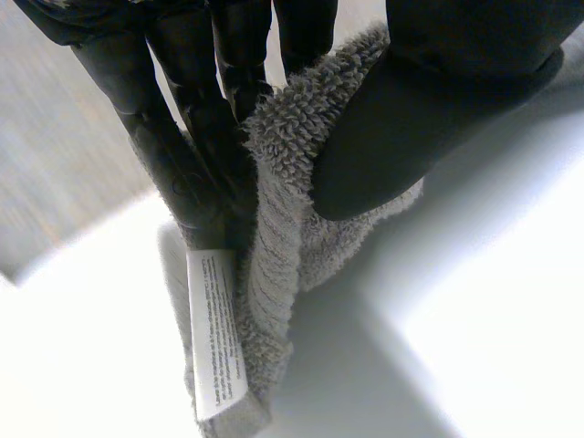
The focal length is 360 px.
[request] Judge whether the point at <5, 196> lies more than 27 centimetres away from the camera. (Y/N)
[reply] Y
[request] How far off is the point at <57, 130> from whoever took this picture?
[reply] 50.3 centimetres
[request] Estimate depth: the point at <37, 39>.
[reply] 46.2 centimetres
